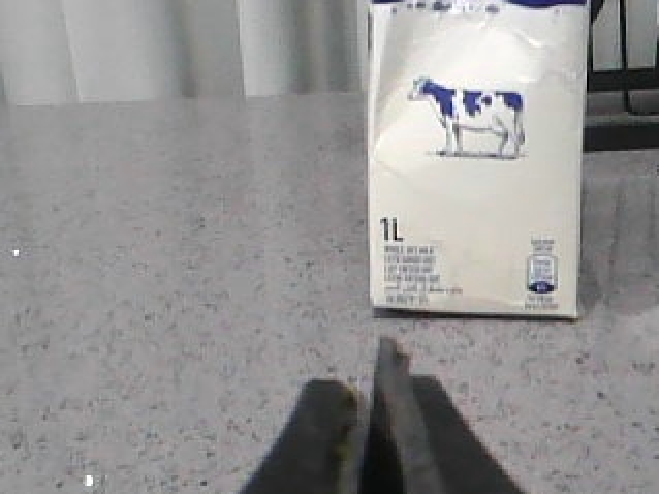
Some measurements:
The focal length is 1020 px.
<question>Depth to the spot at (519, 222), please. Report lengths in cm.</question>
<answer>It's about 34.9 centimeters away.</answer>
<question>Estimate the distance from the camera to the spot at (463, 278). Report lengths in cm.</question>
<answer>Its depth is about 36.1 centimeters.</answer>
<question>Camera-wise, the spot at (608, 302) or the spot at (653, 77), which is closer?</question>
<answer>I'd say the spot at (608, 302).</answer>
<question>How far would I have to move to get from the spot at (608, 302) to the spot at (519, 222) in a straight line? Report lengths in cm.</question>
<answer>~5.6 centimeters</answer>
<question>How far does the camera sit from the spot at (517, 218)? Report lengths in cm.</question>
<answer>34.8 centimeters or so.</answer>
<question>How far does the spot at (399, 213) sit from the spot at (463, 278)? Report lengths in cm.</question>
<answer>I get 3.3 centimeters.</answer>
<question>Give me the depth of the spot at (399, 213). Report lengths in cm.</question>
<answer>That's 35.5 centimeters.</answer>
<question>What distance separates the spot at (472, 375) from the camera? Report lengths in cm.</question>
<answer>That's 33.4 centimeters.</answer>
